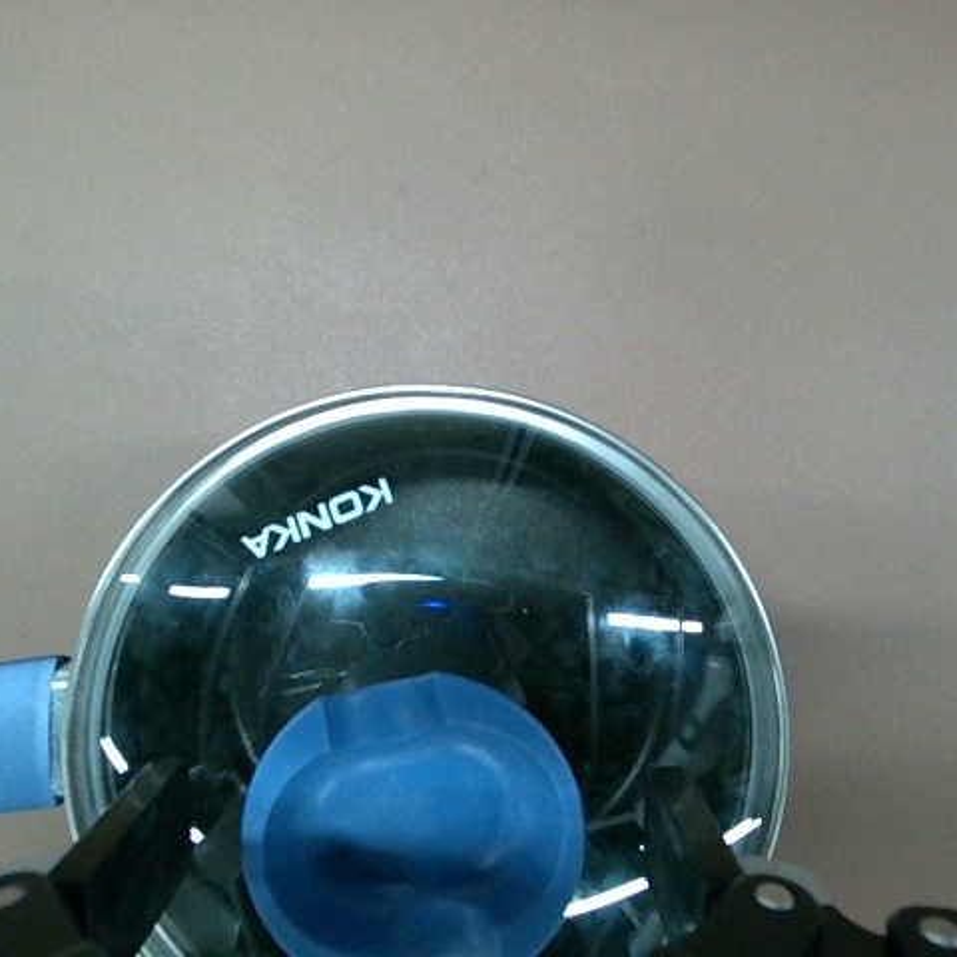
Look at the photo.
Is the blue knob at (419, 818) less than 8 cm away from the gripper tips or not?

Yes

